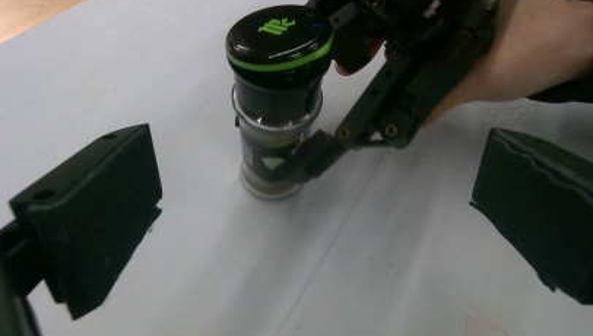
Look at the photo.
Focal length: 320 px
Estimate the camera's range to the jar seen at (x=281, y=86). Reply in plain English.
The z-distance from the camera to the jar seen at (x=281, y=86) is 4.7 in.

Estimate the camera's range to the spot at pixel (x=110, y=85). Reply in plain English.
The z-distance from the camera to the spot at pixel (x=110, y=85) is 9.3 in.

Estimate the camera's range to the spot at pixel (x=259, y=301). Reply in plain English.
The z-distance from the camera to the spot at pixel (x=259, y=301) is 6.8 in.

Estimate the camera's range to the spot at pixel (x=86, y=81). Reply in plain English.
The z-distance from the camera to the spot at pixel (x=86, y=81) is 9.3 in.

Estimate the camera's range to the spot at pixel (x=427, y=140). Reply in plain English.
The z-distance from the camera to the spot at pixel (x=427, y=140) is 9.4 in.

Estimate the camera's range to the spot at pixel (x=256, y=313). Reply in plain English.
The z-distance from the camera to the spot at pixel (x=256, y=313) is 6.7 in.

